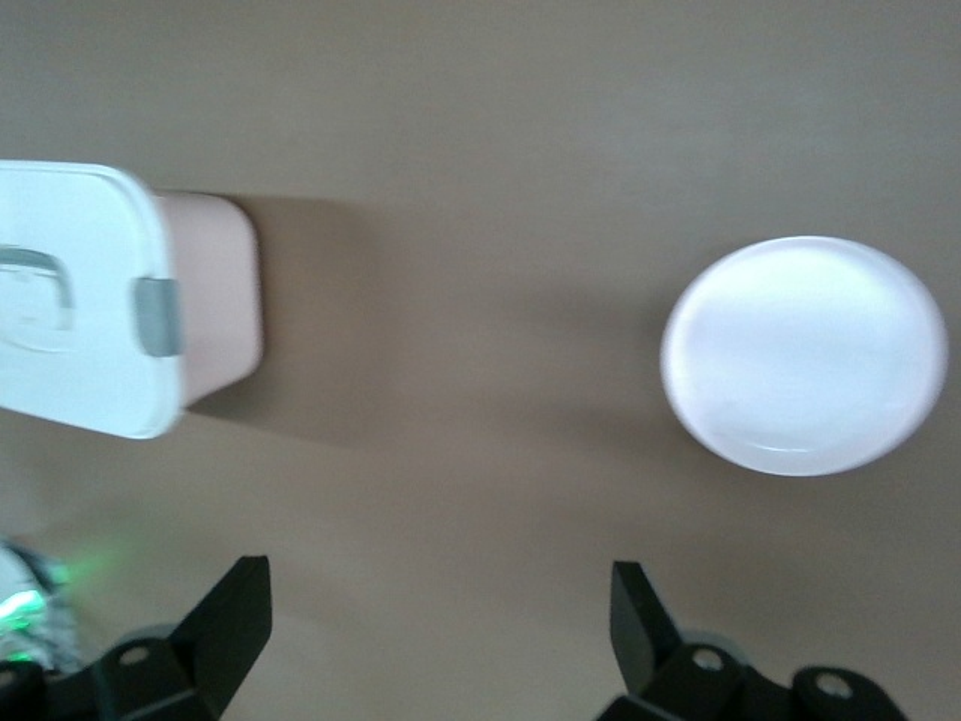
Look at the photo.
Q1. Would moving the gripper 39 cm in its pointing direction leave it still before the white plate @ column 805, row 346? Reply YES or NO.
A1. NO

Q2. Is the white plate right of the gripper or left of it?
A2. right

